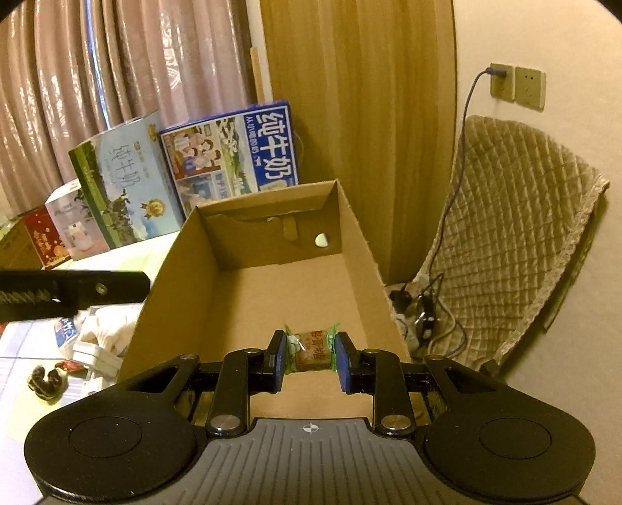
Say the depth of the spot at x=211, y=304. Give it in centimetres. -> 41.2
Identify whichever of the cardboard box near x=249, y=295 and the blue milk carton near x=233, y=150 lies farther from the camera. -> blue milk carton
Check whether the distance from the camera to the green carton near x=124, y=181 exceeds 40 cm. Answer yes or no. -> Yes.
Does the candy near x=310, y=350 lie beyond 20 cm of the camera? Answer yes or no. -> No.
Tell me the distance from the camera to the spot at x=444, y=121. Give it in centimetres. -> 68.4
Say the depth of the spot at x=342, y=63. Give it in centimetres. -> 55.4
Distance of the blue milk carton near x=233, y=150 relative to the green carton near x=124, y=181? Give it in centimetres. -> 24.7
how far is the cardboard box near x=249, y=295 from the spot at x=211, y=304 in real life
Give it in centimetres. -> 5.8
